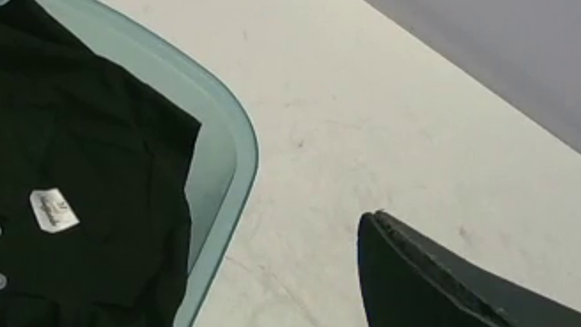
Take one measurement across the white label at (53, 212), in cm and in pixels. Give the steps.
True size ~ 3.0 cm
Edges: (42, 189), (63, 231)
Size in the image = sqrt((63 - 42)**2 + (231 - 189)**2) = 47 px
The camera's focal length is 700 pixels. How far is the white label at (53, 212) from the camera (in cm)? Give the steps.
Distance from the camera = focal length * true size / size in the image = 700 * 3.0 / 47 = 44.7 cm
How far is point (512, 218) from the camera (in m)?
0.732
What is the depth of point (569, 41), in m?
0.825
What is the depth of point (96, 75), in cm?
50.9
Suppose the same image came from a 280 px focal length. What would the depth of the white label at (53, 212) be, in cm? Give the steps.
Distance from the camera = focal length * true size / size in the image = 280 * 3.0 / 47 = 17.9 cm
